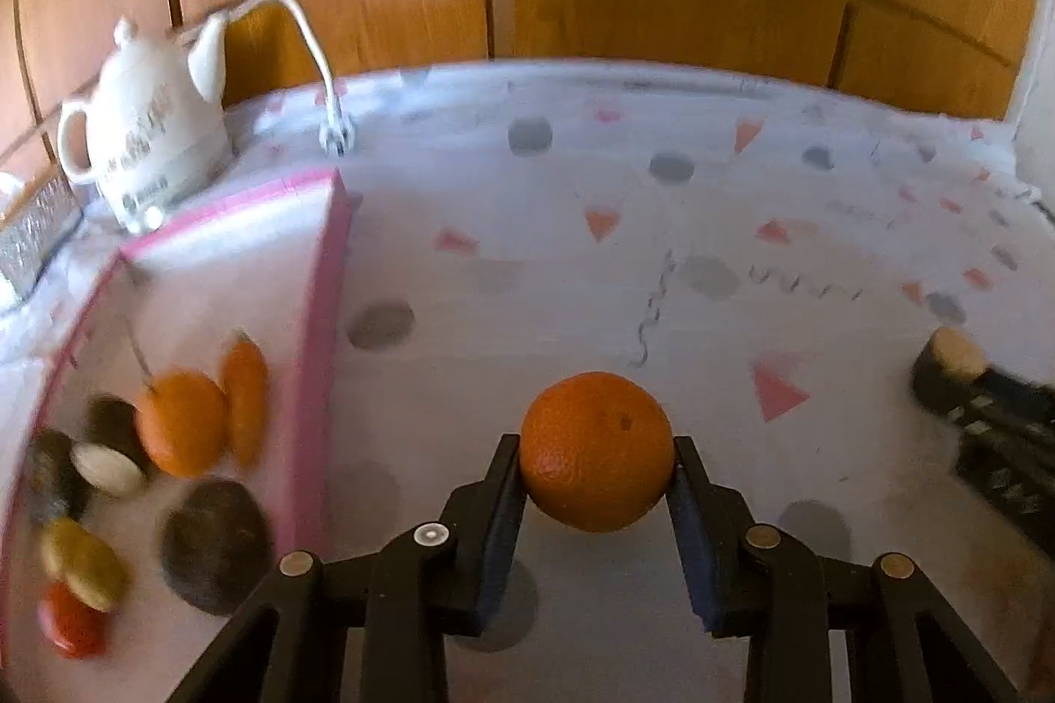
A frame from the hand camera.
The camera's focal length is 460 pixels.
[request] If the dark fruit at [234, 542] is nudged a bit to the right in the camera view, does the horizontal gap between it and the orange at [596, 440] shrink?
A: yes
B: no
[reply] A
[request] If the aim is to nudge the dark fruit at [234, 542] so it ends up further from the orange at [596, 440], should the gripper contact the dark fruit at [234, 542] on its right or left side from the camera's perspective?
A: left
B: right
[reply] B
